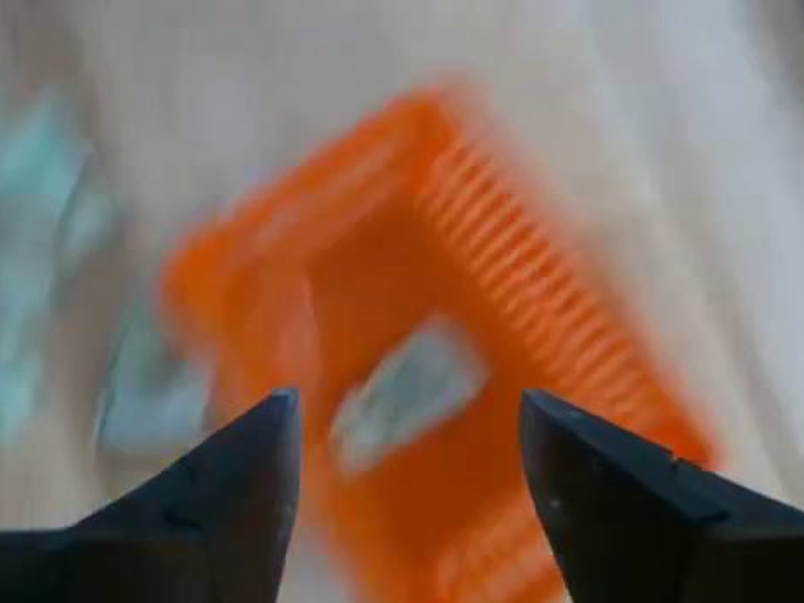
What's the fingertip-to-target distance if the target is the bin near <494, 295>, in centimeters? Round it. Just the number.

12

